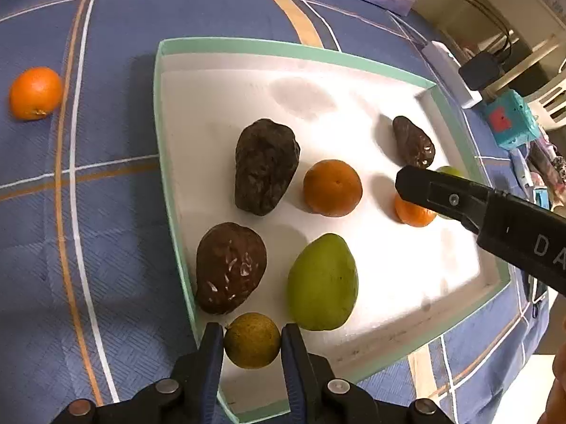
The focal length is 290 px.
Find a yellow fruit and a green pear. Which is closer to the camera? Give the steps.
Yellow fruit: pixel (252, 336), depth ≈ 11.2 cm
Green pear: pixel (323, 281), depth ≈ 13.6 cm
Depths: 11.2 < 13.6
Closer: yellow fruit
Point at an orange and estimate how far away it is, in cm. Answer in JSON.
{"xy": [37, 89], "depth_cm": 12.0}
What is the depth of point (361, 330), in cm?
17.4
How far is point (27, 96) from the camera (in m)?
0.12
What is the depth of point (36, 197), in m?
0.14
